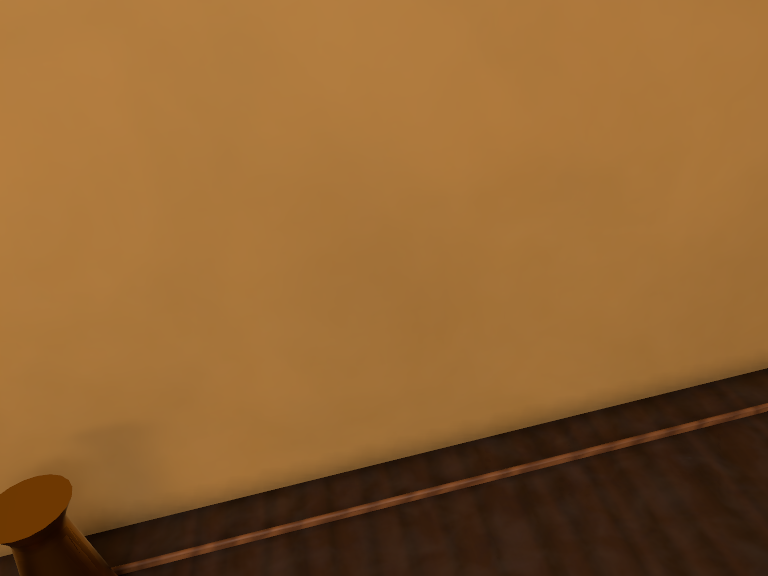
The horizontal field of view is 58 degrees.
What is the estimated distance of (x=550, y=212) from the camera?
90.1 cm

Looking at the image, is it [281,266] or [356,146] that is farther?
[281,266]

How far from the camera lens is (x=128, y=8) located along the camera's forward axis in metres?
0.702

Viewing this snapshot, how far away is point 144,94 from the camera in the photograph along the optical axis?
742 millimetres

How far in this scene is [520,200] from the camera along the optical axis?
88.5 centimetres

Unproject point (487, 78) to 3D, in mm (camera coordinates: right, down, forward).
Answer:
(121, -244, 804)

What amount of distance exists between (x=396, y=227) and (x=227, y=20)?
0.309 metres

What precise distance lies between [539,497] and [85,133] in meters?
0.729

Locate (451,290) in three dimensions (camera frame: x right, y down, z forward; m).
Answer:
(0.091, 0.003, 0.927)

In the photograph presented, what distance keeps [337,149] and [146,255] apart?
261 millimetres

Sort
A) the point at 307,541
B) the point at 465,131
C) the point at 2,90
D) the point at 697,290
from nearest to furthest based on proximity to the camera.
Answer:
the point at 2,90 → the point at 465,131 → the point at 307,541 → the point at 697,290

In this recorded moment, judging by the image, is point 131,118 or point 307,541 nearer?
point 131,118

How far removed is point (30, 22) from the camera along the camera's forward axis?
2.268ft

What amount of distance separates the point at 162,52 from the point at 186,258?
9.41 inches

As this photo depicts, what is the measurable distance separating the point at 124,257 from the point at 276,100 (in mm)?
261

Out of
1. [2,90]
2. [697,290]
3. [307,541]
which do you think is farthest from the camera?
[697,290]

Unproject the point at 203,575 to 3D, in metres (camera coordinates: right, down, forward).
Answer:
(-0.238, 0.379, 0.909)

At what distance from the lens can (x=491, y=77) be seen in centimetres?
80.5

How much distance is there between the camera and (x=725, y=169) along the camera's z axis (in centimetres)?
92.1

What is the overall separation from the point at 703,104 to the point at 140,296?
0.744m

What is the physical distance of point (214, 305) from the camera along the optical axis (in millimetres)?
872

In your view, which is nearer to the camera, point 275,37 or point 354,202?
point 275,37

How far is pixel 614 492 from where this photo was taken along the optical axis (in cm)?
93.0
